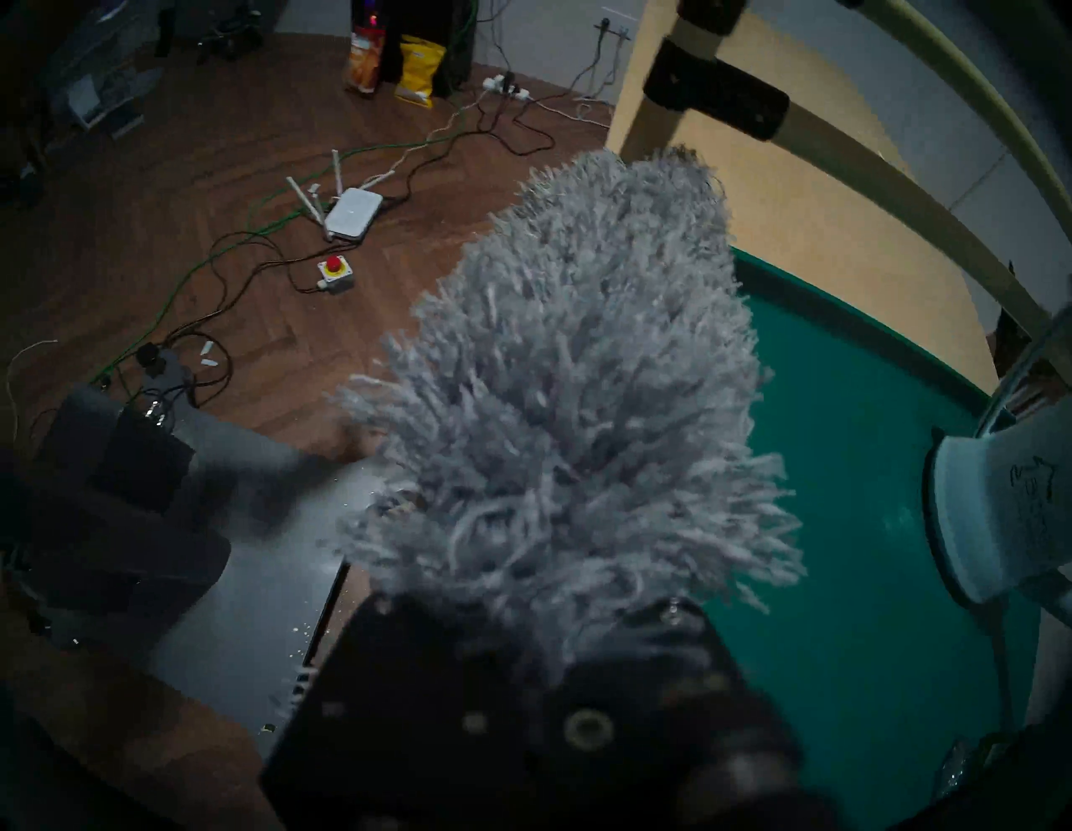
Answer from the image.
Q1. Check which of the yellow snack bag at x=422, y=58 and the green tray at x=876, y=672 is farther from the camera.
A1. the yellow snack bag

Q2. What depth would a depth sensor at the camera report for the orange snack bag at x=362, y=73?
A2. 147.4cm

